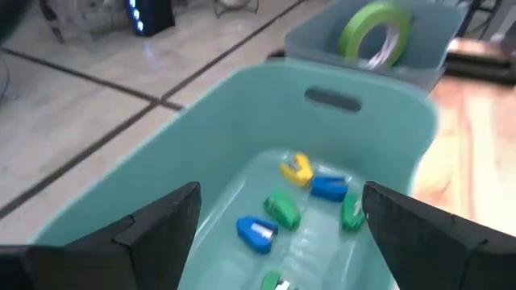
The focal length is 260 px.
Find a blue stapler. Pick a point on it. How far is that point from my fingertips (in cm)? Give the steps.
Where the fingertips would meet: pixel (283, 193), depth ≈ 11.0 cm
Blue stapler: pixel (256, 230), depth ≈ 24.5 cm
Forward = object depth - fingertip depth = 24.5 - 11.0 = 13.5 cm
Right of the fingertips ≈ -1.3 cm
Down from the fingertips ≈ 5.9 cm
Straight-line distance = sqrt(forward^2 + right^2 + down^2) = sqrt(13.5^2 + (-1.3)^2 + 5.9^2) = 14.8 cm
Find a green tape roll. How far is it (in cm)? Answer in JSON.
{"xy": [380, 13], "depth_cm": 39.1}
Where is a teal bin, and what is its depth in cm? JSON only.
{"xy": [348, 116], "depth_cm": 27.0}
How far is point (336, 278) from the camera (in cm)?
22.5
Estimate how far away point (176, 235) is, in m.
0.08
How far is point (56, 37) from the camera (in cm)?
305.0
